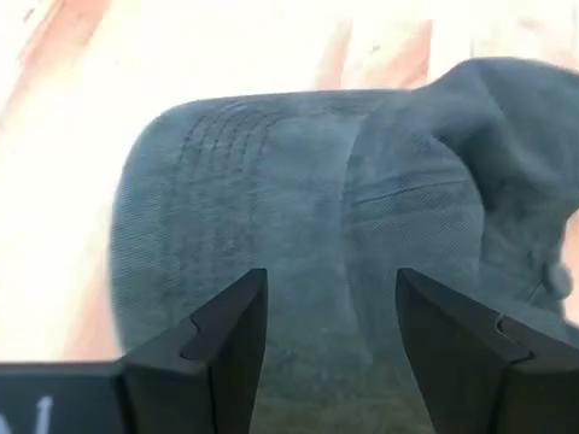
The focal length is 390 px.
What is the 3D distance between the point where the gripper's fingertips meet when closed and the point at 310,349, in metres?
0.032

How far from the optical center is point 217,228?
0.453ft

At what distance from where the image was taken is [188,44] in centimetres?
21.3

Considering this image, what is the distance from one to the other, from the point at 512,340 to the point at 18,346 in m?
0.174

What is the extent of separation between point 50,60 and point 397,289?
0.198 meters

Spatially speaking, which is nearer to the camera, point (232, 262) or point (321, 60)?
point (232, 262)

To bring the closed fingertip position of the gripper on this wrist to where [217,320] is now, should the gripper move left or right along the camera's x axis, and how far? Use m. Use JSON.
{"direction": "left", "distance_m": 0.026}

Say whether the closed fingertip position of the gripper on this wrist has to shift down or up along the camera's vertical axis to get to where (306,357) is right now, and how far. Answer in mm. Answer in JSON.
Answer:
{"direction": "down", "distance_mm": 27}

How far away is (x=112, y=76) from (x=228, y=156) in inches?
3.78

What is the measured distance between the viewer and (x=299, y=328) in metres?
0.130

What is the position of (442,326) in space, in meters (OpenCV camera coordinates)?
(0.030, 0.022, 0.077)

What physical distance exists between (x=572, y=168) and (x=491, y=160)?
0.037m

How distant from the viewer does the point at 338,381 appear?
0.424 ft

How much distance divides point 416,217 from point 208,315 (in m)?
0.078

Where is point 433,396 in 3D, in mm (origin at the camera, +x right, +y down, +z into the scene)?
(31, 39, 82)

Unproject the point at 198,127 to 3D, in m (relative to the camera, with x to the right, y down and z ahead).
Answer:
(-0.036, -0.036, 0.156)

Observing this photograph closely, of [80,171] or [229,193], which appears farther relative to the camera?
[80,171]

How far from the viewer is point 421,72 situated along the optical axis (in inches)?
9.47

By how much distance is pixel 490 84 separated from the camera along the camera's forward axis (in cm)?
15.5

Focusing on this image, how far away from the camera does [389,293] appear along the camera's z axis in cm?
12.6

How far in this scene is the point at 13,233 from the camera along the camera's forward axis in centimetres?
16.7

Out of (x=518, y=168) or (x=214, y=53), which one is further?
(x=214, y=53)

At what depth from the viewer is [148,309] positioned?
0.132m

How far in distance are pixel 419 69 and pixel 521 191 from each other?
120 millimetres

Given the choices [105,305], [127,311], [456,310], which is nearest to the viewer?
[456,310]

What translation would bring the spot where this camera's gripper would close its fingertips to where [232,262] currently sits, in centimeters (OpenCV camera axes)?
(-3.2, -0.5, 2.6)

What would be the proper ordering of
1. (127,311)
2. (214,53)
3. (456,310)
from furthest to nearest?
1. (214,53)
2. (127,311)
3. (456,310)
